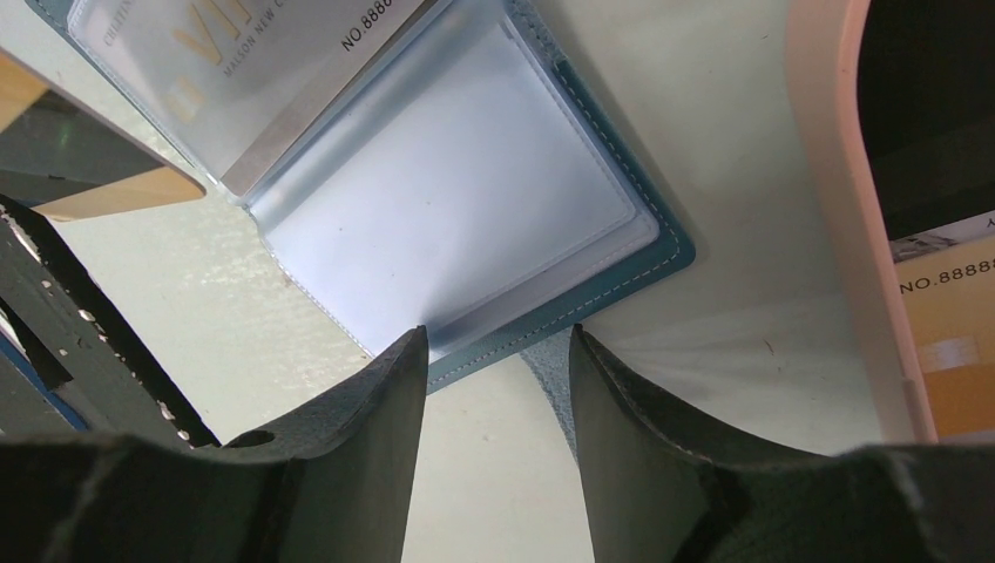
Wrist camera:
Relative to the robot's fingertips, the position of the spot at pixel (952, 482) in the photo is lower.
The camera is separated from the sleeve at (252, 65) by 122 mm.
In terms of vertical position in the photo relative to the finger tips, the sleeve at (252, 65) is further up.
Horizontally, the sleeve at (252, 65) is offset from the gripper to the left.
